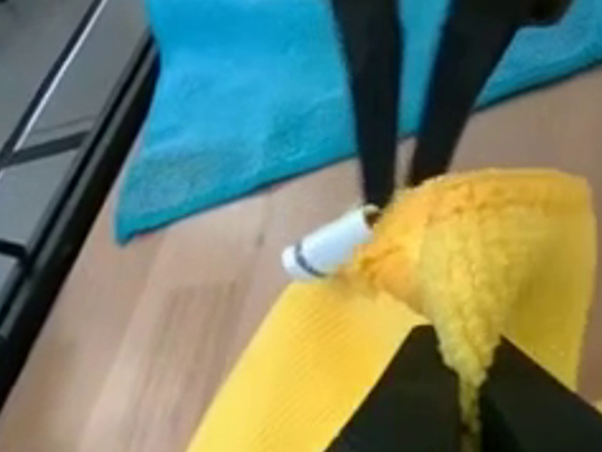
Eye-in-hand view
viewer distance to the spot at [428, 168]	197 mm.
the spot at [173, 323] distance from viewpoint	282 mm.
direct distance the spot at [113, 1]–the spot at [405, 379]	2990 mm.
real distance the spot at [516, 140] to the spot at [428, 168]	68 mm.
